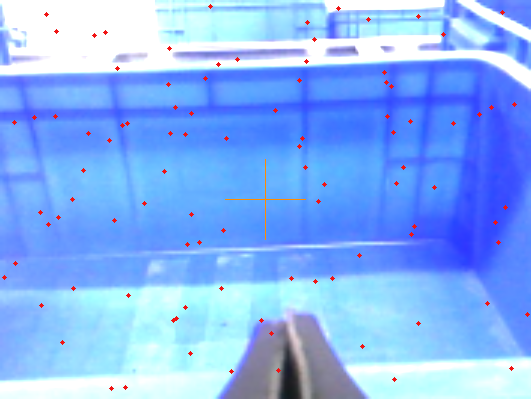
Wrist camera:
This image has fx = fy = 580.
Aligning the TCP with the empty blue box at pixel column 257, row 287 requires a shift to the left.
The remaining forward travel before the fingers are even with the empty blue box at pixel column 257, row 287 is 27.5 centimetres.
